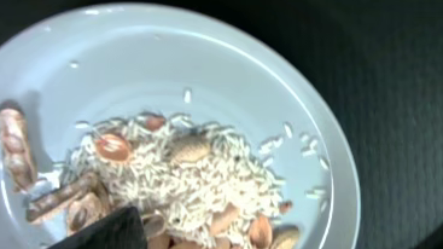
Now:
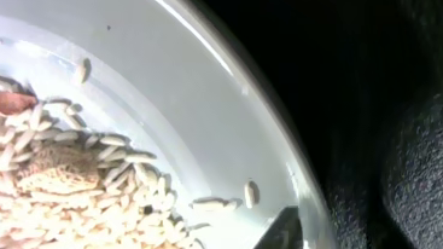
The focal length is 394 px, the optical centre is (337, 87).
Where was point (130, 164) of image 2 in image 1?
[223, 135]
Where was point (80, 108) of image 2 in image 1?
[189, 115]
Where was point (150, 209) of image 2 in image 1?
[238, 157]
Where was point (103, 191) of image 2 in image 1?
[212, 154]
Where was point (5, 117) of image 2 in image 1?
[151, 134]
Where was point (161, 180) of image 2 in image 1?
[240, 139]
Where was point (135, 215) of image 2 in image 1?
[232, 162]
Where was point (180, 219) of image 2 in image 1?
[255, 158]
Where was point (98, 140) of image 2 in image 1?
[203, 129]
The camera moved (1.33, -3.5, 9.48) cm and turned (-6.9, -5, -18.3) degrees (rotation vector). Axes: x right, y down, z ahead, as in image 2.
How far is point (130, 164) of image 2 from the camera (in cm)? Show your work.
Match in image 1: (223, 135)
Lens distortion: small
Corrected for the turn = (223, 135) rotated by (6.9, 5, 18.3) degrees = (258, 56)
Disparity in x = 258 - 130 = 128 px
Pixels from centre = 258 - 337 = -79 px
Depth = (focal length * move right - pixels from centre * move ahead) / disparity = (394 * 1.33 - (-79) * 9.48) / 128 = (524.02 - (-748.92)) / 128 = 1272.94 / 128 = 9.9 cm
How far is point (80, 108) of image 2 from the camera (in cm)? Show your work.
Match in image 1: (189, 115)
Lens distortion: small
Corrected for the turn = (189, 115) rotated by (6.9, 5, 18.3) degrees = (232, 27)
Disparity in x = 232 - 80 = 152 px
Pixels from centre = 232 - 337 = -105 px
Depth = (focal length * move right - pixels from centre * move ahead) / disparity = (394 * 1.33 - (-105) * 9.48) / 152 = (524.02 - (-995.4)) / 152 = 1519.42 / 152 = 10.0 cm
